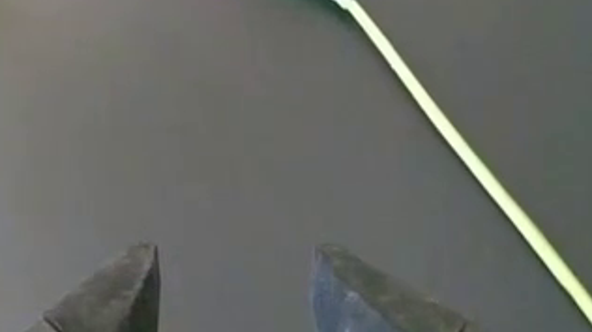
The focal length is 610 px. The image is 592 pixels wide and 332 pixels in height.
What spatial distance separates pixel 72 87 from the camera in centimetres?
28.8

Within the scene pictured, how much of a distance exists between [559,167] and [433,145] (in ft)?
0.13

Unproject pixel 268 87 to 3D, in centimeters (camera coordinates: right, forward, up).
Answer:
(-1.3, 26.1, 3.3)

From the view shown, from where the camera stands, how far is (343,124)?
24.3 cm

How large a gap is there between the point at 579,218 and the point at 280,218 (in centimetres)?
9.5

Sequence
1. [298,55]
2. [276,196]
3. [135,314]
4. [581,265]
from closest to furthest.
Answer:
[135,314] < [581,265] < [276,196] < [298,55]

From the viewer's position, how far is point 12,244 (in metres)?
0.24

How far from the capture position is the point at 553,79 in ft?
0.77

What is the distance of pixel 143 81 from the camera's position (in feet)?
0.92

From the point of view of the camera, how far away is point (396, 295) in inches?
3.39

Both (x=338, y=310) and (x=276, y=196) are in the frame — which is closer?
(x=338, y=310)

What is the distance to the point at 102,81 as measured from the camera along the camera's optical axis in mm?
285

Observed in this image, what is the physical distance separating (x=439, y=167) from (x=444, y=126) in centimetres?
1.6

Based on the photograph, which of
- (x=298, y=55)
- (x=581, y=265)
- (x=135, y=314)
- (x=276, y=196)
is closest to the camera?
(x=135, y=314)

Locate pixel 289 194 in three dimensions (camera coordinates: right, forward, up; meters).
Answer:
(-0.003, 0.231, -0.011)

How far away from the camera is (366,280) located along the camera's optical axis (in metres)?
0.09

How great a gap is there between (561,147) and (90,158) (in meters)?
0.18

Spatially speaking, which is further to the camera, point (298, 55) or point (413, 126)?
point (298, 55)

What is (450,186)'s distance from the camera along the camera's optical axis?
8.64 inches

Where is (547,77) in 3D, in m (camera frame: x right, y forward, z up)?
(0.088, 0.235, 0.031)

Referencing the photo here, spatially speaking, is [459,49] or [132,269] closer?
[132,269]

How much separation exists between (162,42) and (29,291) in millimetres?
133

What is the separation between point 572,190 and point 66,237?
18.5cm
